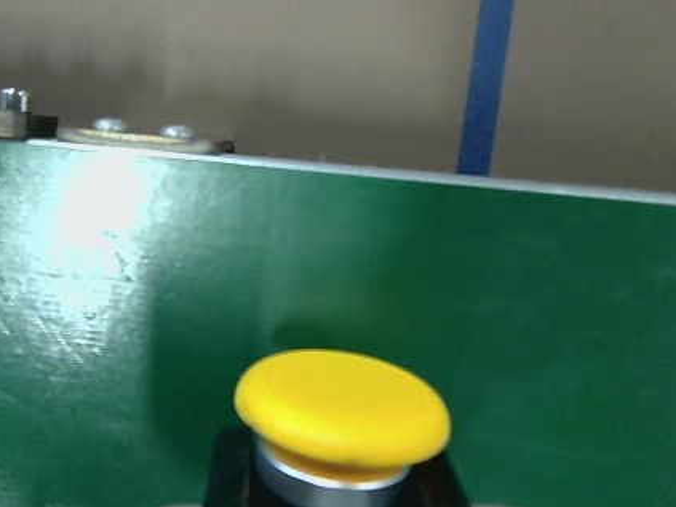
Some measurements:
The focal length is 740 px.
fingertip distance (the yellow button at x=341, y=415):
3.2 cm
